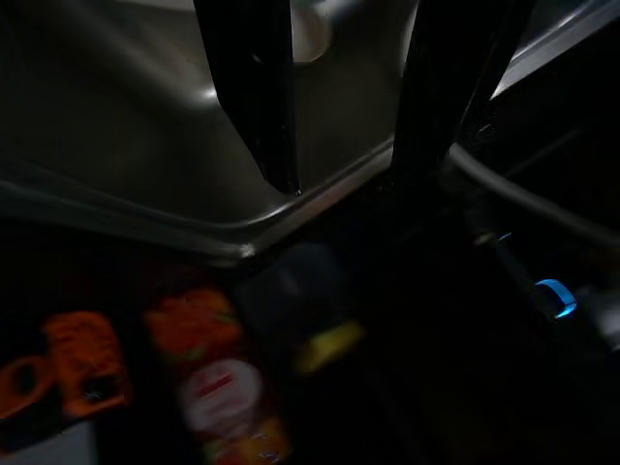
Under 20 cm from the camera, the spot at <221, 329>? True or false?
False
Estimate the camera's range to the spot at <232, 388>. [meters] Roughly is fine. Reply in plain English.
From the viewpoint of this photo, the spot at <232, 388> is 0.37 m away.
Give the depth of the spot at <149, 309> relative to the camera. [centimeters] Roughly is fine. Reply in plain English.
In camera coordinates, the spot at <149, 309> has a depth of 38 cm.
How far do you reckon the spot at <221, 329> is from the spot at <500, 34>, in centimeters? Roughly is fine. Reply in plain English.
A straight line from the spot at <221, 329> to the spot at <500, 34> would be 37 cm long.
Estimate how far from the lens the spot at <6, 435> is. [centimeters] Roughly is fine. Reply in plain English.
Measured from the camera, the spot at <6, 435> is 25 cm away.
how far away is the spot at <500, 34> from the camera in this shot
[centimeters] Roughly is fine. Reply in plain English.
From the lens, the spot at <500, 34> is about 6 cm away.
